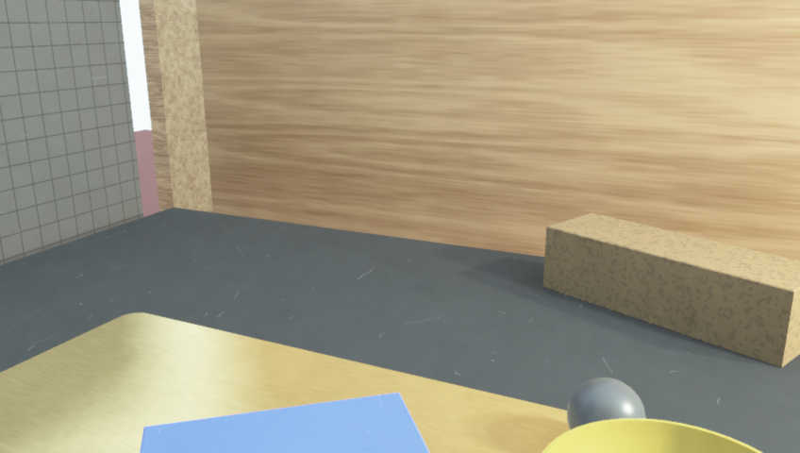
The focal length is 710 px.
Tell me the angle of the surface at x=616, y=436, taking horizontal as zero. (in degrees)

72°.

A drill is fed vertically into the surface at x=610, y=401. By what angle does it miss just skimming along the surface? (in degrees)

52°.

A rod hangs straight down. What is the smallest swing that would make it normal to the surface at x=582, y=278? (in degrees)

90°.

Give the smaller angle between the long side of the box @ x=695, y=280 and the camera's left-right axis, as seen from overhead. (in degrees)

49°.

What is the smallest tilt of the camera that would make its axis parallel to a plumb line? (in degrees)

74°.

